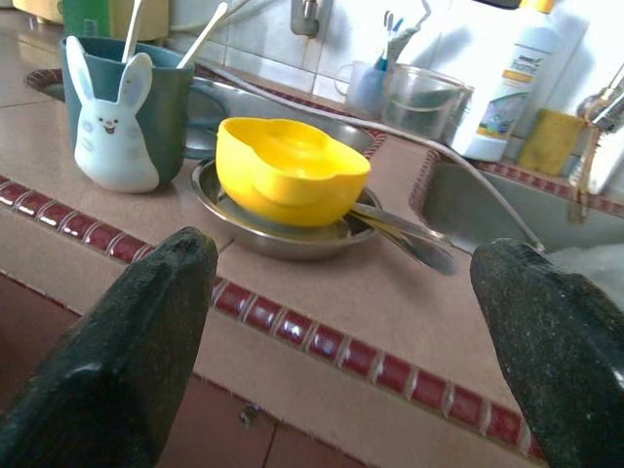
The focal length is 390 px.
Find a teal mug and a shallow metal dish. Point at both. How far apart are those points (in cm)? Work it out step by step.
Teal mug: at (161, 117), depth ≈ 26.2 cm
Shallow metal dish: at (278, 241), depth ≈ 24.3 cm
Gap in the image plane ≈ 11.5 cm
Depth gap = 26.2 - 24.3 = 1.9 cm
Straight-line distance = √(gap in the image plane² + depth gap²) = √(11.5² + 1.9²) = 11.7 cm
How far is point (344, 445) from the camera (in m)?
0.23
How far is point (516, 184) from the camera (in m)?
0.60
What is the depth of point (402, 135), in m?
0.60
